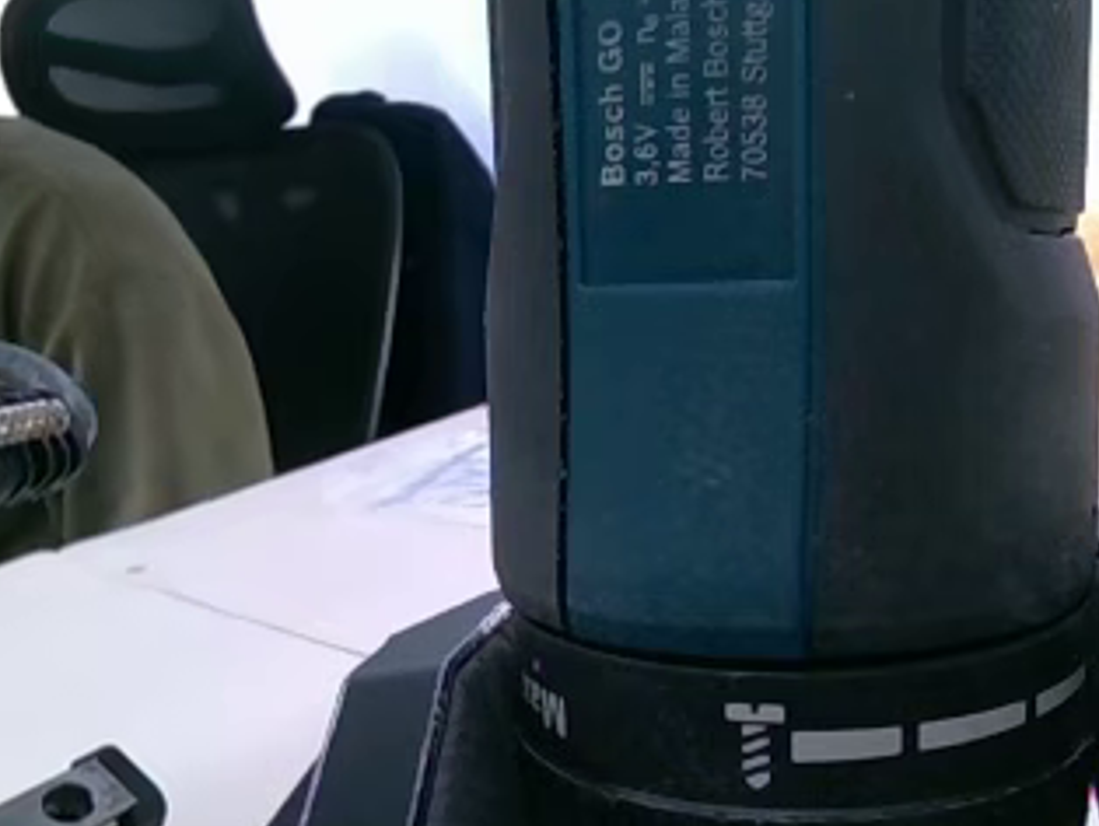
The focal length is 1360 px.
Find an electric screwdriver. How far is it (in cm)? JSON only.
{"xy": [792, 309], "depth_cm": 6.9}
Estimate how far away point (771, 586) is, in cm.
7.1
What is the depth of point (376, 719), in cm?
7.8
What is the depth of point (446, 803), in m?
0.07
